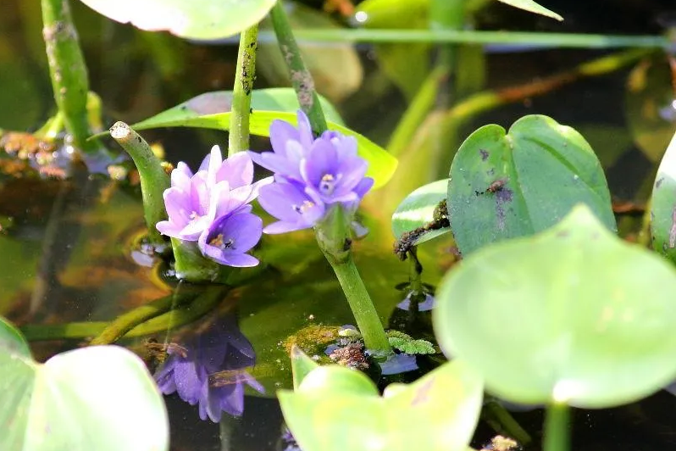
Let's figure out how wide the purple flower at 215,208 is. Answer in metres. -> 0.035 m or so.
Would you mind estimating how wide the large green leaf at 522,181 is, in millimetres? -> That'd be about 49 mm.
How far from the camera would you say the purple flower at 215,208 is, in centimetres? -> Looks like 43.2 cm.
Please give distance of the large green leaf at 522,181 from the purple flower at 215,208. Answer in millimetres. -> roughly 97 mm
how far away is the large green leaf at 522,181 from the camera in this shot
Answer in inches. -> Somewhere near 17.0 in.
